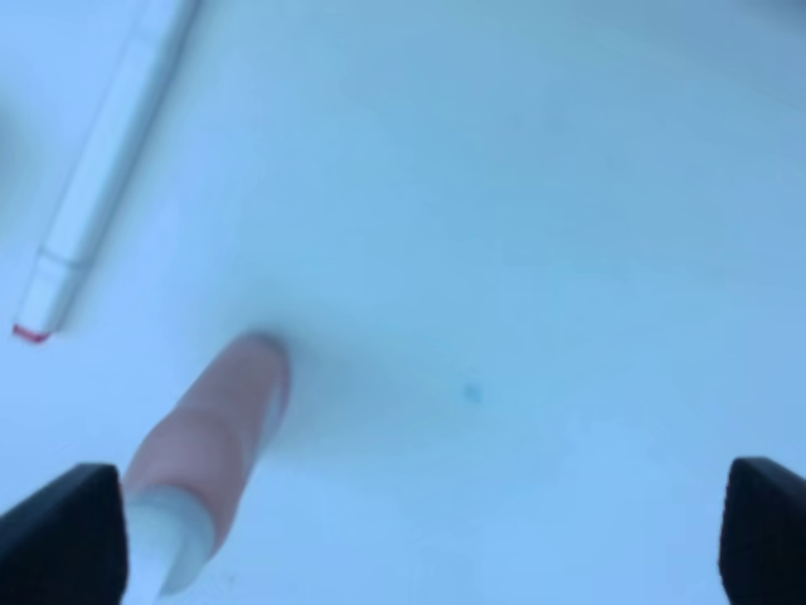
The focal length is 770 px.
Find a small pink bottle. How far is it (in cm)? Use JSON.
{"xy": [185, 479], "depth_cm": 20.8}
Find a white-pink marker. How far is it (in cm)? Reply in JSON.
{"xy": [141, 78], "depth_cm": 26.5}
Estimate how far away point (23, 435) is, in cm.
30.8
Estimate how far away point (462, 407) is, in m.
0.30
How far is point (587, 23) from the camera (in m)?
0.27
